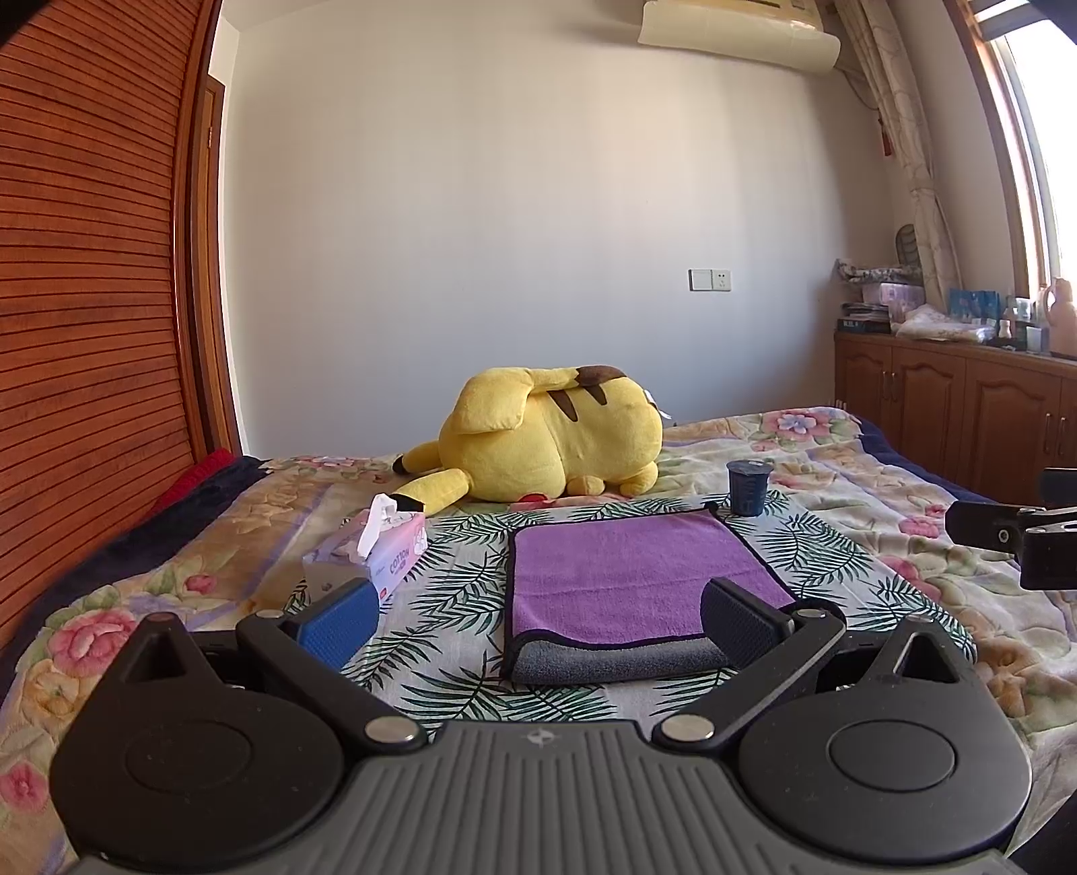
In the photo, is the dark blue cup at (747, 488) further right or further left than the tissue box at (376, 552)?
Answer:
right
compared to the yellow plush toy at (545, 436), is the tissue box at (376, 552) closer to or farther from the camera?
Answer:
closer
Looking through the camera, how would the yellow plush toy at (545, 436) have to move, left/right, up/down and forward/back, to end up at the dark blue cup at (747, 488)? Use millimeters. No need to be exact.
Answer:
274 right, 79 down, 171 back
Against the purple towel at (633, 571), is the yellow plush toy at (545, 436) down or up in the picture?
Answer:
up
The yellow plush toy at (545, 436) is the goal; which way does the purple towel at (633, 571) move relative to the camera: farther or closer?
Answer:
farther
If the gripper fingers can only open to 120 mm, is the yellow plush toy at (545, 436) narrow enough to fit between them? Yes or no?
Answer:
No
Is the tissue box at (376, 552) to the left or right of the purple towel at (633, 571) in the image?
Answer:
left
